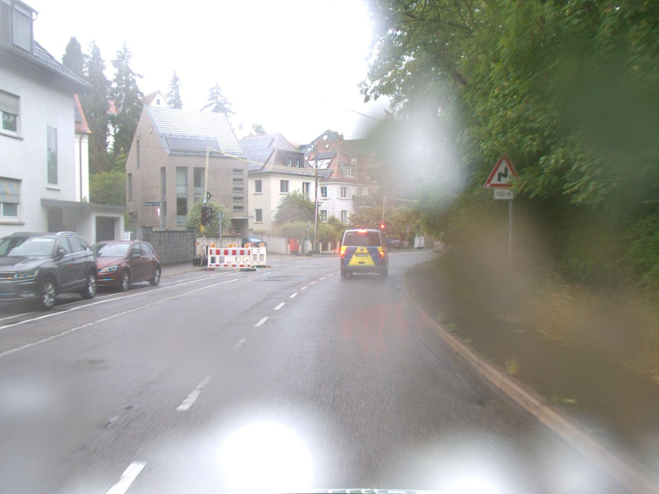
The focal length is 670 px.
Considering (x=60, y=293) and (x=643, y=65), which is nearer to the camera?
(x=643, y=65)

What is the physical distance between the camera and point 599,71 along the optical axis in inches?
436

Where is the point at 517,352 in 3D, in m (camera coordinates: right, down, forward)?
(2.44, 1.31, 8.64)

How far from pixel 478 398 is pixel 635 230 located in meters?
4.40

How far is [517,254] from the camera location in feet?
57.1

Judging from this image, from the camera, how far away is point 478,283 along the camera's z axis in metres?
16.7

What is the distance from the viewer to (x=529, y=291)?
13.0 meters

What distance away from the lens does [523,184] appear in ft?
45.6

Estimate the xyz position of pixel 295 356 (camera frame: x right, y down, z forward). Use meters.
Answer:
(-0.45, 1.41, 8.99)

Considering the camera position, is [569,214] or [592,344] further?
[569,214]

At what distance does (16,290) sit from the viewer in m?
13.7

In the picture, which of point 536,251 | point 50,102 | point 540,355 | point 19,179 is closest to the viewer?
point 540,355

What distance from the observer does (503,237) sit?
16.9 metres

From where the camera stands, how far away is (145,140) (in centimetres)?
6230

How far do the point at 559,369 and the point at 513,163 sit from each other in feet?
24.4

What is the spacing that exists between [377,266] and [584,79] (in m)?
15.6

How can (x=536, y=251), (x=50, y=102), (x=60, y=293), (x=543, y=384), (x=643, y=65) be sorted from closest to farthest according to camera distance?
(x=543, y=384), (x=643, y=65), (x=60, y=293), (x=536, y=251), (x=50, y=102)

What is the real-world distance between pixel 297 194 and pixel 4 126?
5183cm

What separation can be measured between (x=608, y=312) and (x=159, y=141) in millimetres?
55109

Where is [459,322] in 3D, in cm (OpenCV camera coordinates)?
(224, 125, 1151)

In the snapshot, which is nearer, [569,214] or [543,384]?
[543,384]

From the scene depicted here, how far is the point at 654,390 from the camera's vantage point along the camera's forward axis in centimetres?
636

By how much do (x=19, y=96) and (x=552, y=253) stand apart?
19.3m
